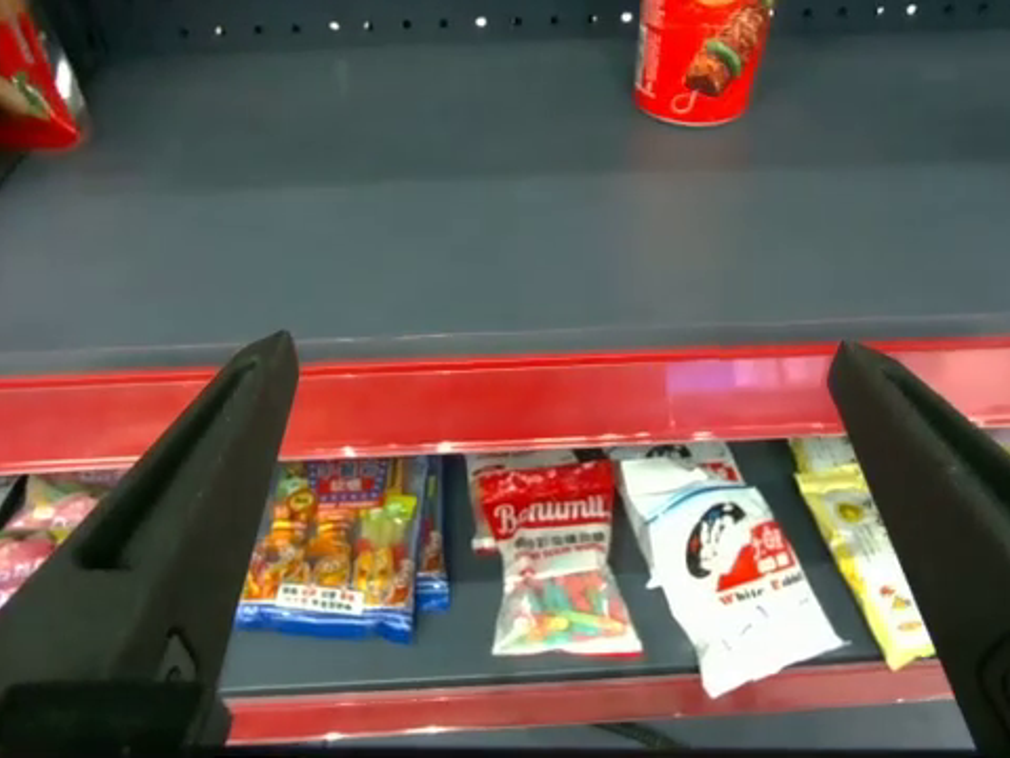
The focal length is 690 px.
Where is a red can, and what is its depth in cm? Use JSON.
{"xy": [701, 34], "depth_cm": 34.3}
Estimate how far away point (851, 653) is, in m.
0.563
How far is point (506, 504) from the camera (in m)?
0.618
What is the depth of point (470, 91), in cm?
40.6
